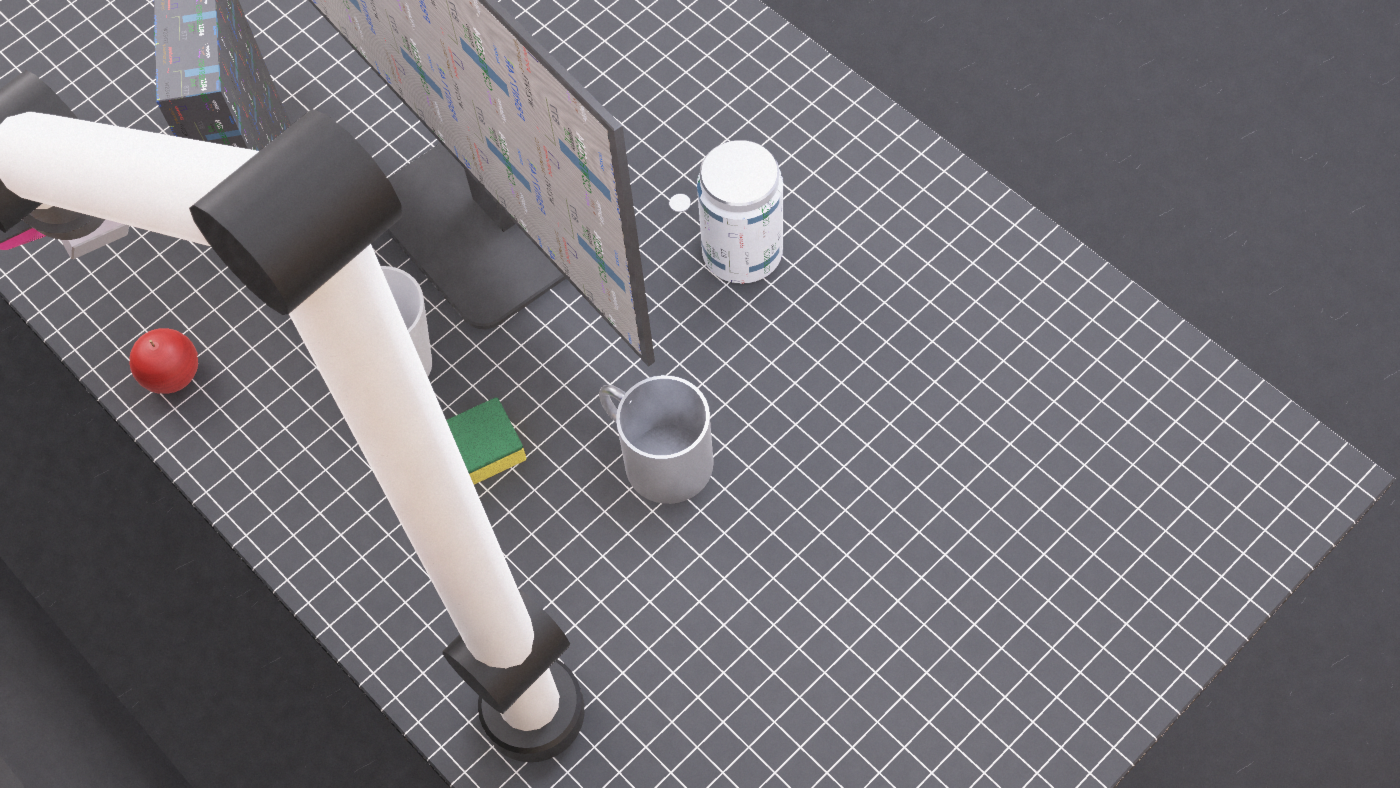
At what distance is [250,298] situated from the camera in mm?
1719

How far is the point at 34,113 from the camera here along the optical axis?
1019mm

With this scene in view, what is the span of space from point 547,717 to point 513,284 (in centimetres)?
46.8

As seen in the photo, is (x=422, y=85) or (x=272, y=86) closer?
(x=422, y=85)

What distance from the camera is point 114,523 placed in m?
2.431

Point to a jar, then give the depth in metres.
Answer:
(741, 211), 1.588 metres

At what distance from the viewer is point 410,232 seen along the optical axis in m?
1.737

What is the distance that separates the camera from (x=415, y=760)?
224.7 centimetres

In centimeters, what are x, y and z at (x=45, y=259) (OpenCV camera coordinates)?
(-68.2, -14.0, 175.3)

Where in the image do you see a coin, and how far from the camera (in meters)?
(680, 203), 1.749 meters

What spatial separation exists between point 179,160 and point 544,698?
0.675 meters

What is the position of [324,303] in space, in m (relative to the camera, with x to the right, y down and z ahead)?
(-0.191, -0.046, 0.854)

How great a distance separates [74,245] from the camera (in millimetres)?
1302

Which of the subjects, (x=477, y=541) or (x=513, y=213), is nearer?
(x=477, y=541)

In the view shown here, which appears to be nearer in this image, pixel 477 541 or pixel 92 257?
pixel 477 541

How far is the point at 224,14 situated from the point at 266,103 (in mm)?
143

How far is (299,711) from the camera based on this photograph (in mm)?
2286

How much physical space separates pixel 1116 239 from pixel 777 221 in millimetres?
1107

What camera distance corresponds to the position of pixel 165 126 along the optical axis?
1.828m
